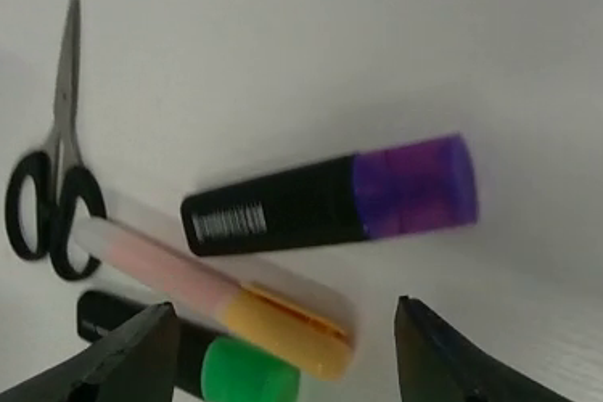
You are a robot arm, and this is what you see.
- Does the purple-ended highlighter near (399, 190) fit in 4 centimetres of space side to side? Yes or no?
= Yes
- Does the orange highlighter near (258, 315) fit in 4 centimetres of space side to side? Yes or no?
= Yes
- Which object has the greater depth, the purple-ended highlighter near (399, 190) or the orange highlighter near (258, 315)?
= orange highlighter
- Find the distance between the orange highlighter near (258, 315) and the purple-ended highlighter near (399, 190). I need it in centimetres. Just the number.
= 6.7
